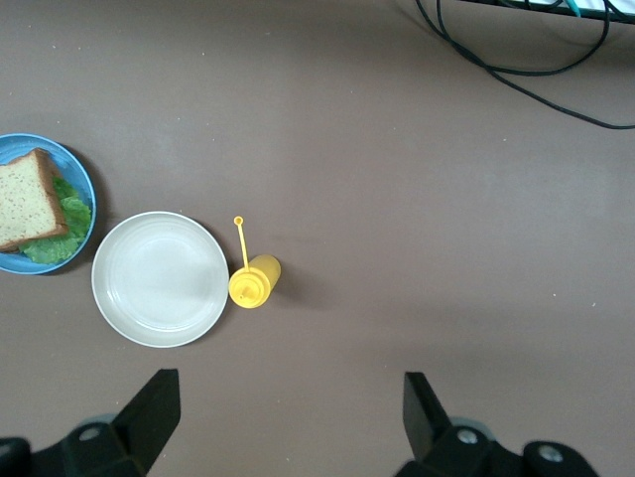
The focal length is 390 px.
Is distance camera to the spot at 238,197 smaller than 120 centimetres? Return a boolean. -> true
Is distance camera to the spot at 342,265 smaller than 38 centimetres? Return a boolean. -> false
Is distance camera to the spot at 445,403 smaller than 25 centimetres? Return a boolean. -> false
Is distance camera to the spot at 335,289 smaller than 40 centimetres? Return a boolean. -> false
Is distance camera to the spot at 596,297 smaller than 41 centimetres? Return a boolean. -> false
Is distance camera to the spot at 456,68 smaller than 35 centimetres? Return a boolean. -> false
